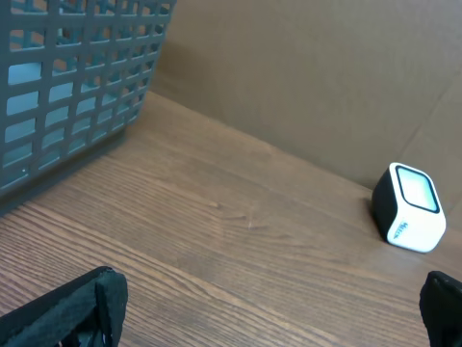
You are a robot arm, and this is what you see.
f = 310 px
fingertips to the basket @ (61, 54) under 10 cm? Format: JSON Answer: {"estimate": false}
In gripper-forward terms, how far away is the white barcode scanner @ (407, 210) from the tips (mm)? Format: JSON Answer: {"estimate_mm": 323}
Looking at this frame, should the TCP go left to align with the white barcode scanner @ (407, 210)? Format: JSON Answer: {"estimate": false}
